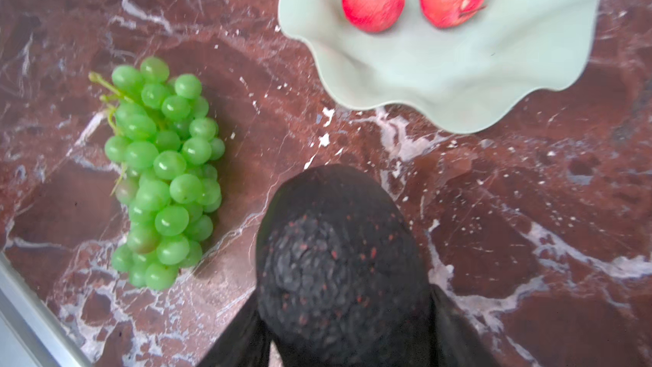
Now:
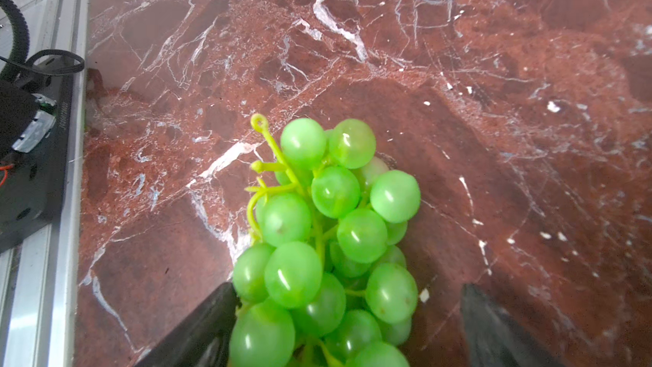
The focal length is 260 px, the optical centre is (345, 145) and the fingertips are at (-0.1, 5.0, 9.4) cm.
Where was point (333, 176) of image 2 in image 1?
[149, 86]
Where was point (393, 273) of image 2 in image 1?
[200, 121]
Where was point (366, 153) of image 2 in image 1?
[164, 71]
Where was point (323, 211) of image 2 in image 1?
[152, 105]
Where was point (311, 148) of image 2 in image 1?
[132, 78]
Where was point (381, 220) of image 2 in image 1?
[183, 98]
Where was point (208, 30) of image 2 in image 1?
[28, 46]
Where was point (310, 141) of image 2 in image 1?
[130, 75]
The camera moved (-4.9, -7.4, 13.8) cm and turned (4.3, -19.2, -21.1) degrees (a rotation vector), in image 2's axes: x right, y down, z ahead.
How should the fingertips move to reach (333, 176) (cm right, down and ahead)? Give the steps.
In image 1: (149, 86)
Lens distortion: small, but non-square pixels can throw off triangulation
Depth ≈ 9.6 cm
Right of the camera = (x − centre x) × depth / focal length = (333 − 345) × 9.6 / 260 = -0.4 cm
Down from the camera = (y − centre y) × depth / focal length = (176 − 145) × 9.6 / 260 = 1.1 cm
Offset = (right, down, depth) − fingertips = (-0.4, 1.1, 9.6) − (-0.1, 5.0, 9.4) = (-0.3, -3.9, 0.2) cm
Between the fingers? no
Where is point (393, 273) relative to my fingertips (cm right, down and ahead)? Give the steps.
In image 1: (200, 121)
Lens distortion: small
Without the rotation = (200, 121) rotated by (-4.3, 19.2, 21.1) degrees = (311, 112)
Shift in y = 112 − 273 = -161 px
Pixels from centre = 112 − 145 = -33 px
Depth = (focal length × move down − pixels from centre × move ahead) / shift = (260 × (-7.4) − (-33) × 13.8) / (-161) = (-1924 − (-455.4)) / (-161) = -1468.6 / (-161) = 9.1 cm
Right of the camera ≈ 1.7 cm
Down from the camera ≈ 4.2 cm
Offset = (right, down, depth) − fingertips = (1.7, 4.2, 9.1) − (-0.1, 5.0, 9.4) = (1.8, -0.8, -0.3) cm
Between the fingers? yes
